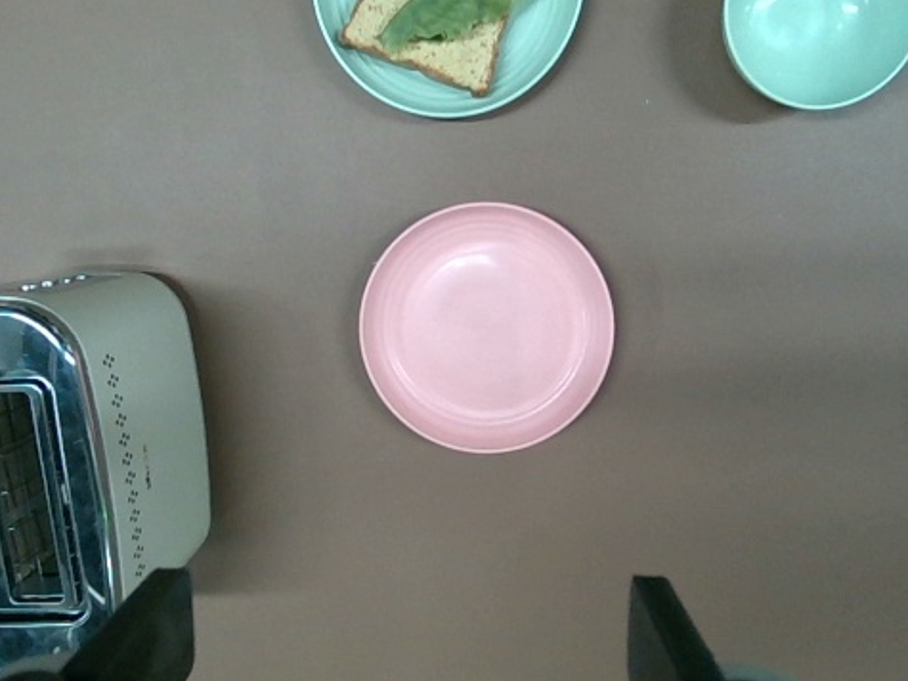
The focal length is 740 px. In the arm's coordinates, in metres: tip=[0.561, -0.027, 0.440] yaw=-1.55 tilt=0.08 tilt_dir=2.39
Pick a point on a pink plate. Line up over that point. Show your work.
Pink plate: pixel (488, 328)
Spot straight below the gripper: (476, 332)
Offset right in the picture ≈ 0.009 m
Offset up in the picture ≈ 0.004 m
Picture right, in the arm's axes = (cos(yaw), sin(yaw)) = (cos(-1.55), sin(-1.55)) = (0.021, -1.000)
Picture up, in the arm's axes = (-sin(yaw), cos(yaw)) = (1.000, 0.021)
Move = offset right * picture right + offset up * picture up = 0.009 * (0.021, -1.000) + 0.004 * (1.000, 0.021) = (0.004, -0.009) m
New position = tip + move = (0.561, -0.027) + (0.004, -0.009) = (0.565, -0.036) m
Length of the move = sqrt(0.004^2 + (-0.009)^2) = 0.010 m
Already lined up (within 0.02 m)? 0.010 < 0.02, so yes
